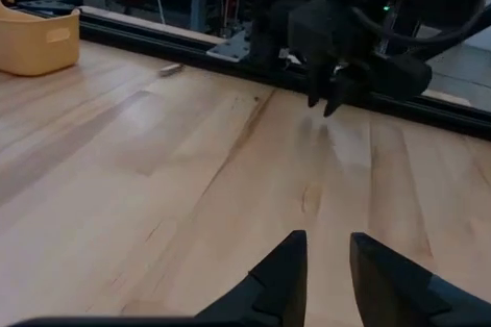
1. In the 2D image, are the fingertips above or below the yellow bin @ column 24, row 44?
In the 2D image, the fingertips are below the yellow bin @ column 24, row 44.
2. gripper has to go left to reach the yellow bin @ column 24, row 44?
Yes
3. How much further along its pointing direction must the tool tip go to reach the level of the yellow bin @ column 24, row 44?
28.1 centimetres or so.
